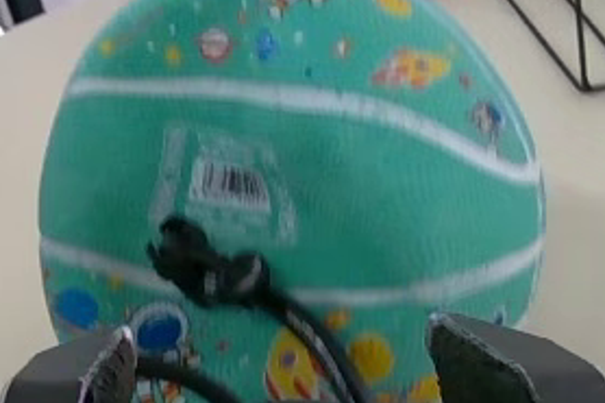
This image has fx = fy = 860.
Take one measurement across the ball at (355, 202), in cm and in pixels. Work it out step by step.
Physical span ≈ 15.1 cm
Opposite edges: (60, 104), (537, 263)
Apparent span = √((537 − 60)² + (263 − 104)²) = 503 px
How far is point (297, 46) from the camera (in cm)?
23.1
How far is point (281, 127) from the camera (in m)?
0.227
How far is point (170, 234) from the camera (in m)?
0.235
